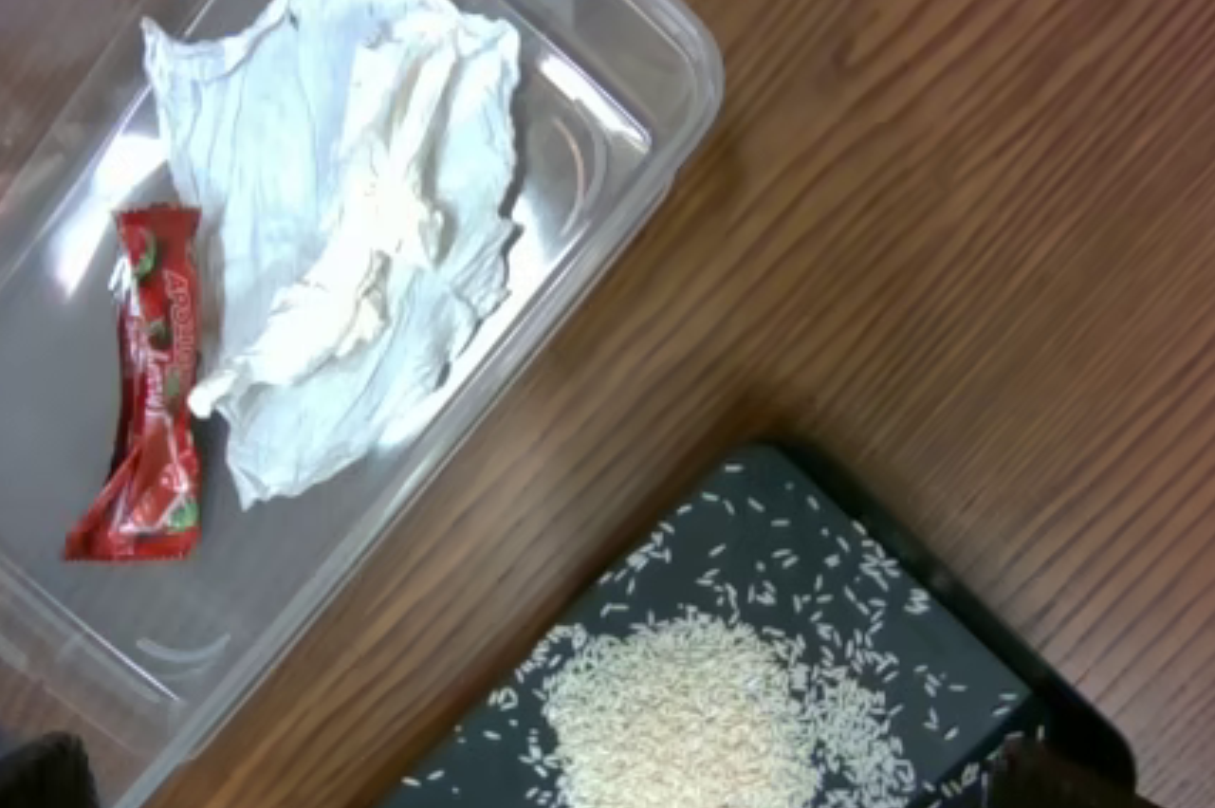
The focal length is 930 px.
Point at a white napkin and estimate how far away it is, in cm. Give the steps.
Pixel: (331, 112)
Edge pixels: (203, 235), (505, 194)
Apparent size = sqrt((505 - 203)**2 + (235 - 194)**2) = 305 px
Actual size ~ 11.1 cm
Depth = focal length * actual size / apparent size = 930 * 11.1 / 305 = 33.8 cm
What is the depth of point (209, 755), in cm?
38.3
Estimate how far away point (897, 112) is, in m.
0.321
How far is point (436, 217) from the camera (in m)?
0.314
